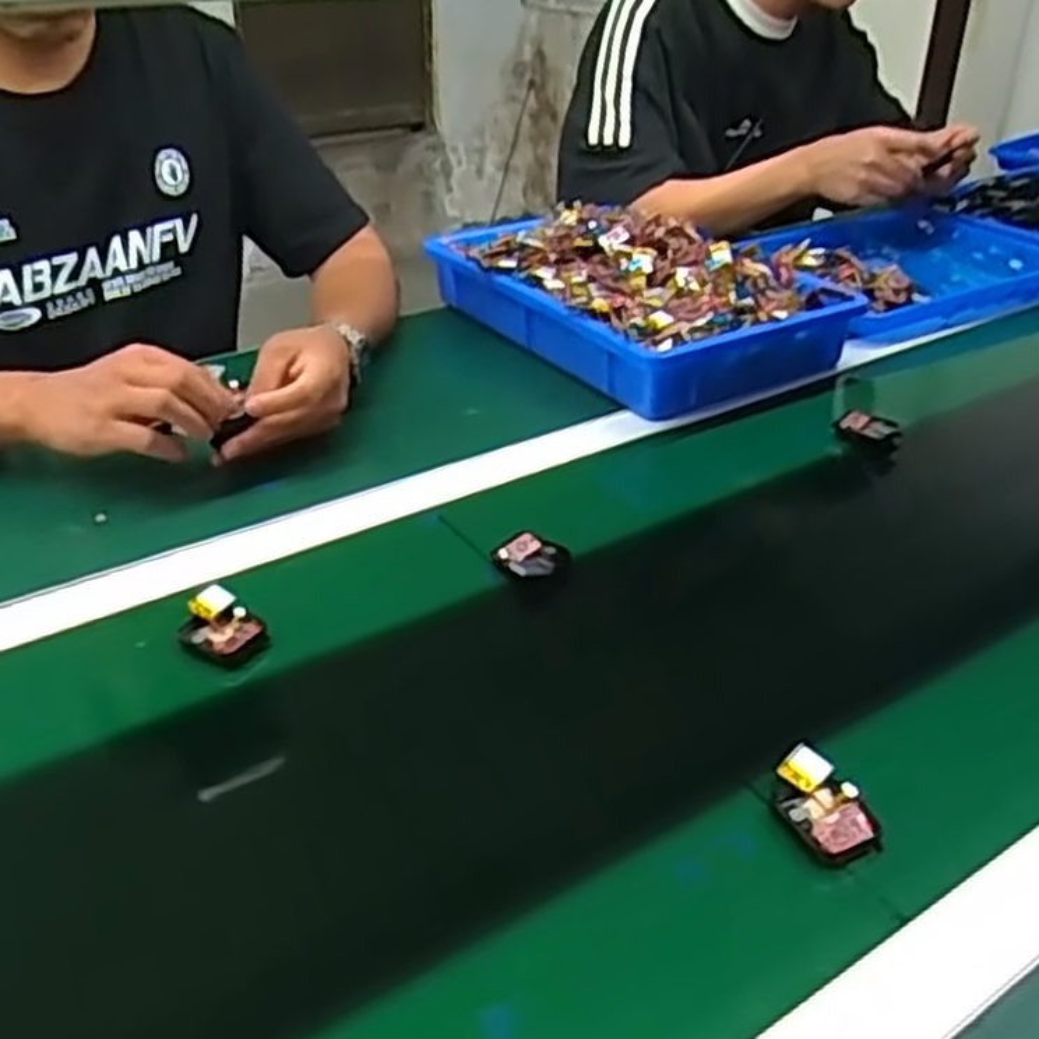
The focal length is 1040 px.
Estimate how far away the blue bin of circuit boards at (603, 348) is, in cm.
99.1
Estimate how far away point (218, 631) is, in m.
0.582
